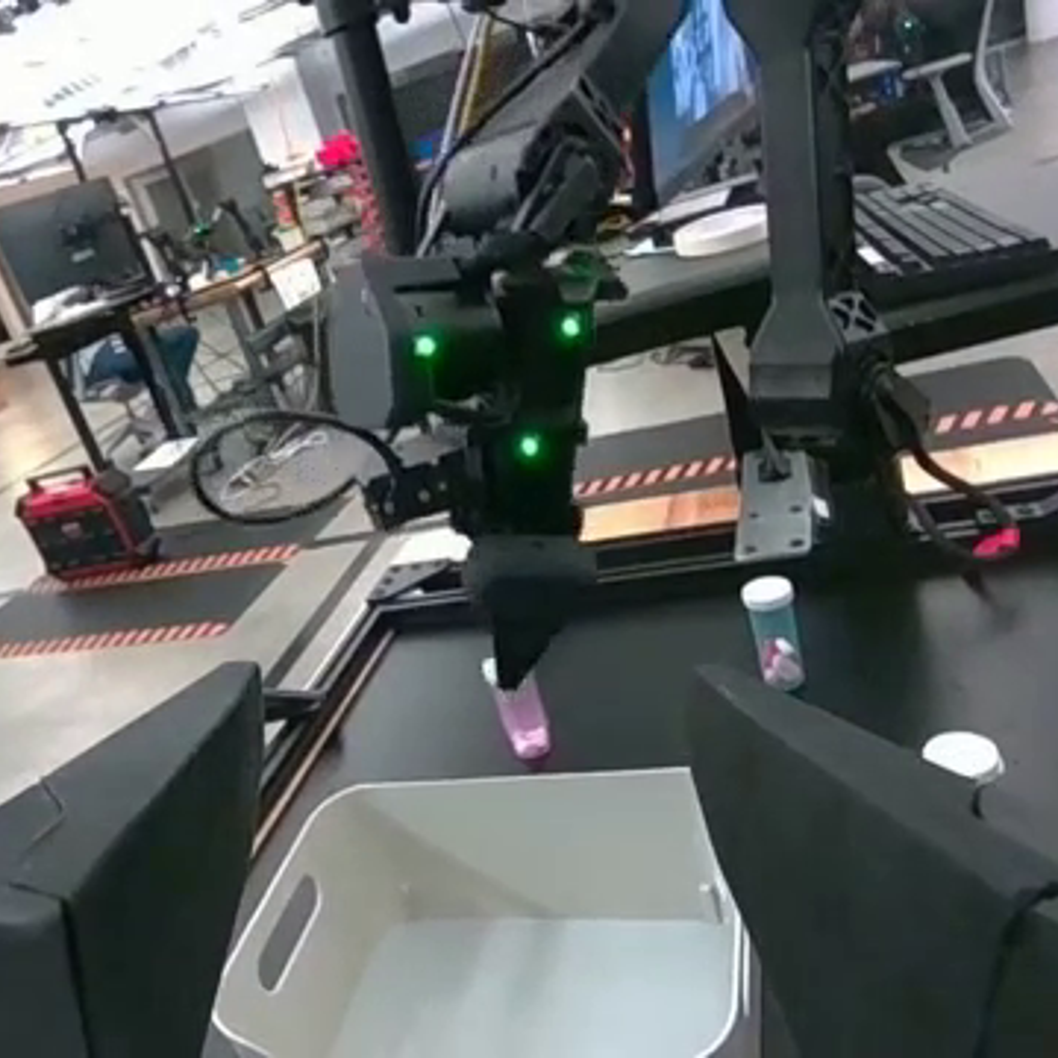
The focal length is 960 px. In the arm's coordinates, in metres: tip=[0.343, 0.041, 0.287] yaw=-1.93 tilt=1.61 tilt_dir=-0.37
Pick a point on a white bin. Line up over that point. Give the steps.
White bin: pixel (524, 930)
Spot straight below the gripper: below the image
Offset right in the image ≈ -0.024 m
Offset up in the image ≈ 0.270 m
Image right, in the arm's axes = (cos(yaw), sin(yaw)) = (cos(-1.93), sin(-1.93)) = (-0.352, -0.936)
Image up, in the arm's axes = (-sin(yaw), cos(yaw)) = (0.936, -0.352)
Move = offset right * image right + offset up * image up = -0.024 * (-0.352, -0.936) + 0.270 * (0.936, -0.352) = (0.261, -0.073) m
Target = tip + move = (0.343, 0.041) + (0.261, -0.073) = (0.604, -0.032) m
Distance to move = sqrt(0.261^2 + (-0.073)^2) = 0.271 m
Lined up to begin with (within 0.02 m)? 0.271 >= 0.02, so no
